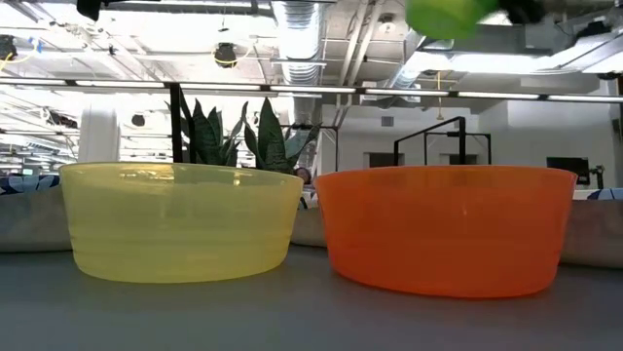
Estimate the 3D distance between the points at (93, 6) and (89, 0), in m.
0.009
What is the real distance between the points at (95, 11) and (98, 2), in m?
0.01
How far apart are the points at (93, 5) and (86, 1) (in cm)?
1.0
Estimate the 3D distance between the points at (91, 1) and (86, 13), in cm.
2.1
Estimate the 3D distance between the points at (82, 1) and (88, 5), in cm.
0.8
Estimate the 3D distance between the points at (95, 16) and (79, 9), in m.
0.02
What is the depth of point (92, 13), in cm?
46.5
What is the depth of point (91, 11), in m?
0.46
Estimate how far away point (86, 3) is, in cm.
45.3
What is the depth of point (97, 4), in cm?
45.8
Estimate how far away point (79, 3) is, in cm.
45.6
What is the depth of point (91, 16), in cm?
46.8
